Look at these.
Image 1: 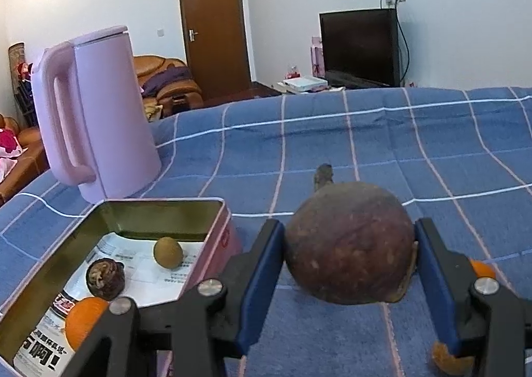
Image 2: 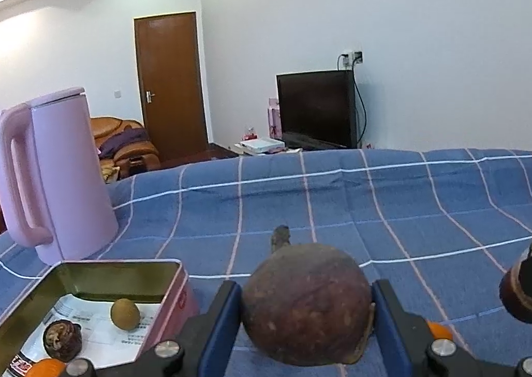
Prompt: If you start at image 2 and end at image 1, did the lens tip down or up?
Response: Down

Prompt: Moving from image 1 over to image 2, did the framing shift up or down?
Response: Up

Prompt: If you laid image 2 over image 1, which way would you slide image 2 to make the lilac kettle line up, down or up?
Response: Up

